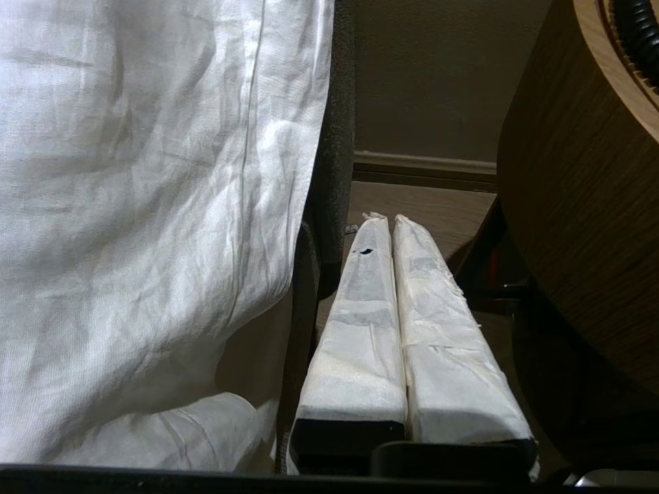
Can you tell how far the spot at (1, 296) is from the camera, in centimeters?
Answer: 13.3 centimeters
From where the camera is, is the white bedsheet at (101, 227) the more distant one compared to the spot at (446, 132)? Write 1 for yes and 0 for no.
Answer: 0
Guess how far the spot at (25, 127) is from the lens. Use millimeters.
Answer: 140 millimeters
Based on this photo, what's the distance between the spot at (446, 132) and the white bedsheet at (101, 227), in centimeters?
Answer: 72.9 centimeters
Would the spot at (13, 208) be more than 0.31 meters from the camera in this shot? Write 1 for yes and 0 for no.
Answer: 0
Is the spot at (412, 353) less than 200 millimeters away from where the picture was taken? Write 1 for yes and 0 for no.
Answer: 1
